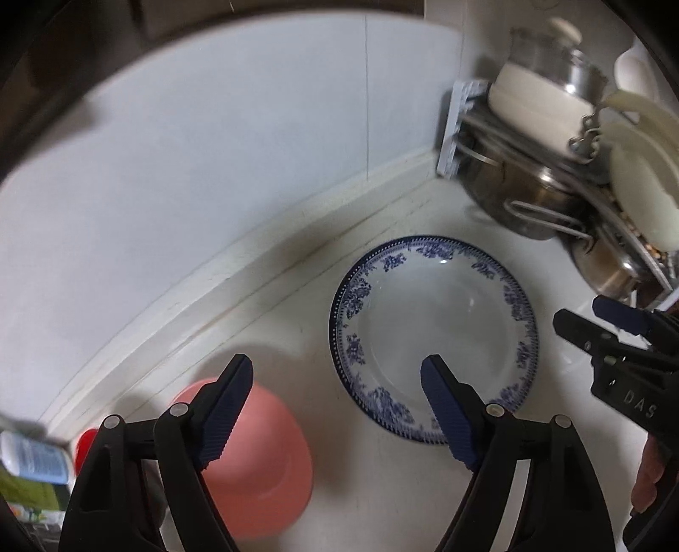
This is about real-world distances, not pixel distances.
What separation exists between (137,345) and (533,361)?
38.6 cm

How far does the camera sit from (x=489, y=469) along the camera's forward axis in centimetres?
4.7

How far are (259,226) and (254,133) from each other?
8.8 centimetres

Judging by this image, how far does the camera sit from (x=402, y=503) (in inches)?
6.07

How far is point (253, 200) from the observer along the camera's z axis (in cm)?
20.1

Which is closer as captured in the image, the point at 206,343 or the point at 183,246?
the point at 183,246

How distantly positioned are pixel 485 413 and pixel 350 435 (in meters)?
0.15

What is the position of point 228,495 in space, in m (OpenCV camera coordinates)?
(-0.090, 0.173, 0.154)

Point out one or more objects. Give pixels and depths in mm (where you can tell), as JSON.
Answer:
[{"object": "blue label", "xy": [34, 459]}, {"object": "red cap", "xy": [85, 446]}, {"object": "blue-patterned plate", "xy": [433, 331], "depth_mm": 236}, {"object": "pink bowl", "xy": [259, 459], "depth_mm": 174}, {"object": "white counter", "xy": [382, 501], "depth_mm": 157}, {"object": "tiled wall", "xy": [212, 149], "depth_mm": 145}]

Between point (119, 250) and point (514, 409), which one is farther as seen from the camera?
point (514, 409)

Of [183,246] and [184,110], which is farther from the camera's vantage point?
[183,246]

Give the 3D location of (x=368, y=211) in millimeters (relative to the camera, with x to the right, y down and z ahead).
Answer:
(40, -95, 307)

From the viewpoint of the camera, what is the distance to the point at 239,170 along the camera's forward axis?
6.79 inches

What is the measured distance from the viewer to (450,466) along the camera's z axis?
0.550ft

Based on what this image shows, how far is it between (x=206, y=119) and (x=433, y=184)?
0.33 metres

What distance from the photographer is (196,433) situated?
6.3 cm

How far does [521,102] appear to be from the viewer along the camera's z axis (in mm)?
183

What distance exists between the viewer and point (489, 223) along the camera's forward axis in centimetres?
31.0
